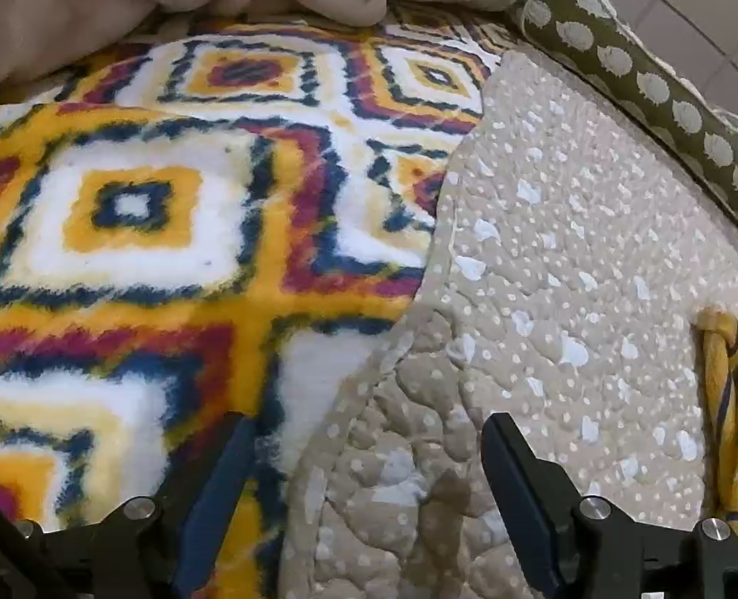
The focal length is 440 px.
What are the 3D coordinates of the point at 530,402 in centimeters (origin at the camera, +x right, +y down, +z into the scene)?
(5.8, 3.7, 14.9)

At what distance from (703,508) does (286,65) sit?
325 mm

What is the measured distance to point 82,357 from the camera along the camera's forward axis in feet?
0.353

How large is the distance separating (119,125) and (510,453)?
17.3cm

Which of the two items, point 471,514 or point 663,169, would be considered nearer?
point 471,514

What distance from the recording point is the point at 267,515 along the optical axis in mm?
104

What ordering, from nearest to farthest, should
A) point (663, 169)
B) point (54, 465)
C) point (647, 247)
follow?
point (54, 465)
point (647, 247)
point (663, 169)

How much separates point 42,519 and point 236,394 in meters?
0.068

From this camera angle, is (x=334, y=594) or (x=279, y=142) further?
(x=279, y=142)

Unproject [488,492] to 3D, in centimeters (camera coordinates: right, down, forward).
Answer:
(3.7, 6.0, 12.4)

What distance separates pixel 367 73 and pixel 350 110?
0.055 metres

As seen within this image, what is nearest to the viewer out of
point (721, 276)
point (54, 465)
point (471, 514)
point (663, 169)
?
point (54, 465)

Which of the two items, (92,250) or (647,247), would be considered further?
(647,247)

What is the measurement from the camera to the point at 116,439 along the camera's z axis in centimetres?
10.0

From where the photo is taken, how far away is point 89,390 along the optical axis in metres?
0.104

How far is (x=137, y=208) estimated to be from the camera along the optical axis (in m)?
0.139

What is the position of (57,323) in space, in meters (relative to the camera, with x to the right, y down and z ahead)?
(-0.094, 0.007, 0.109)

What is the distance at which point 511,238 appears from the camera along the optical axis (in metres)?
0.193

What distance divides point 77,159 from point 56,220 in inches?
1.20

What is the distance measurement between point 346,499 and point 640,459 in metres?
0.132

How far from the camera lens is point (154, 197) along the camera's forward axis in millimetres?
143

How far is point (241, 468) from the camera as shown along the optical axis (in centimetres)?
10.0

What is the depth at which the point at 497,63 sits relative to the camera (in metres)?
0.360
